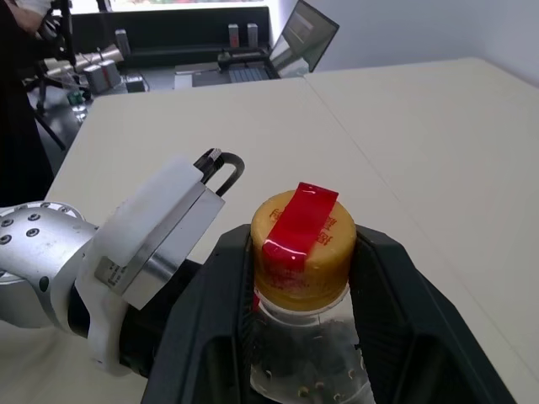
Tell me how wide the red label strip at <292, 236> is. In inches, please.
0.4 inches

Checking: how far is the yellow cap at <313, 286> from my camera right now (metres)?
0.084 metres

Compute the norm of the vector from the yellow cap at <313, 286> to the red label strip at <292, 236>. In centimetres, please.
1.4 centimetres

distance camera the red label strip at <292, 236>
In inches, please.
3.3 inches

